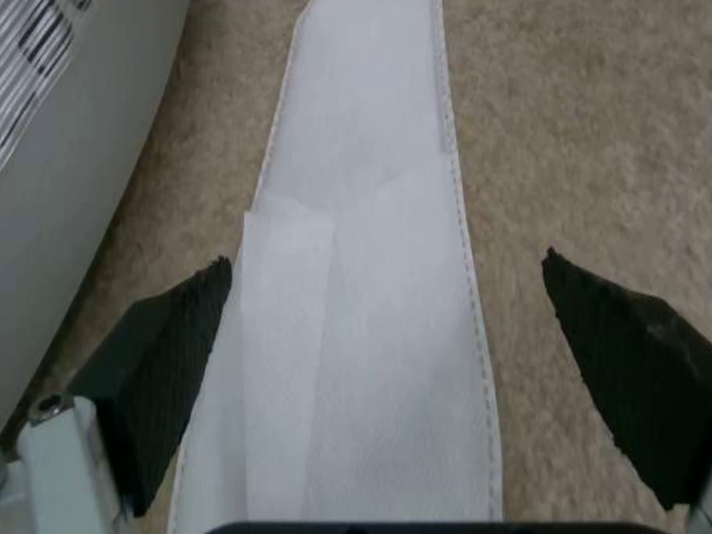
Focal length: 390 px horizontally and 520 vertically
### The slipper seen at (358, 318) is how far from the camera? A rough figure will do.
13 cm

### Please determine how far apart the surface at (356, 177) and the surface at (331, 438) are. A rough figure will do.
8 cm

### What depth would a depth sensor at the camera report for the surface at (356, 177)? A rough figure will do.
16 cm

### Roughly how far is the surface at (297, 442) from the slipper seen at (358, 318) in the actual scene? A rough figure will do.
4 cm

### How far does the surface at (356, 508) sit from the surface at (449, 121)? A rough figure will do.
12 cm

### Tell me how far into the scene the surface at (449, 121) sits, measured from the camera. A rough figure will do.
17 cm

